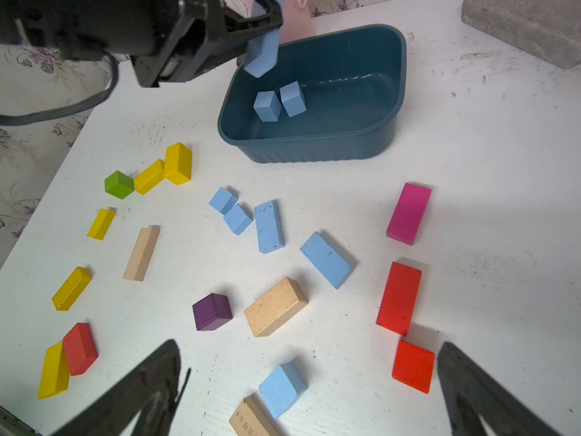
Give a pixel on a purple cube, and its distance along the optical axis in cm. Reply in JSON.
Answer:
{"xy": [211, 311], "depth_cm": 28.6}

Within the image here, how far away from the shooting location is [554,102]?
0.252 m

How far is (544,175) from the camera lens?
23.1 centimetres

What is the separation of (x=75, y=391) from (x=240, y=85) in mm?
467

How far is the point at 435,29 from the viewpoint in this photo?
0.350 m

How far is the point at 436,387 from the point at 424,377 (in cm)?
3.0

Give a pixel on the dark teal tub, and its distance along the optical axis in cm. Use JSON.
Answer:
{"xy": [318, 147], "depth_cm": 29.8}

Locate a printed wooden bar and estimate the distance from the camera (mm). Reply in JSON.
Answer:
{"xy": [251, 419], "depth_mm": 244}

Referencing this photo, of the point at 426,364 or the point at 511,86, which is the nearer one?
the point at 426,364

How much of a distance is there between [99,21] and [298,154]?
0.724 feet

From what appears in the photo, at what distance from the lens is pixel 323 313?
268mm

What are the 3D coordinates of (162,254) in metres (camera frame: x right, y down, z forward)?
(-0.193, 0.051, 0.391)

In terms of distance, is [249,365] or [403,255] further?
[249,365]

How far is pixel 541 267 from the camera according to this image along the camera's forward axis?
8.14 inches

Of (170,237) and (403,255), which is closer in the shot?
(403,255)

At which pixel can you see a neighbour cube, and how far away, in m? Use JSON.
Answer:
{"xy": [237, 219], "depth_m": 0.341}

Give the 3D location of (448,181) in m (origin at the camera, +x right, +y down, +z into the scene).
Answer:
(0.181, -0.039, 0.266)

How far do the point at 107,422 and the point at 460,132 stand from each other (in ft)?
1.187

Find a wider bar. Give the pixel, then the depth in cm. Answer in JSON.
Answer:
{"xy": [325, 260], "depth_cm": 27.2}

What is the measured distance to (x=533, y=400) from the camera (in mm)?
181

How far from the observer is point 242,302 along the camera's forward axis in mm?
310

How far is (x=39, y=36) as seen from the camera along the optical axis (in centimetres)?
12.6

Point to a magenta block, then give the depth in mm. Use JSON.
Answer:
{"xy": [407, 213], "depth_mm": 257}
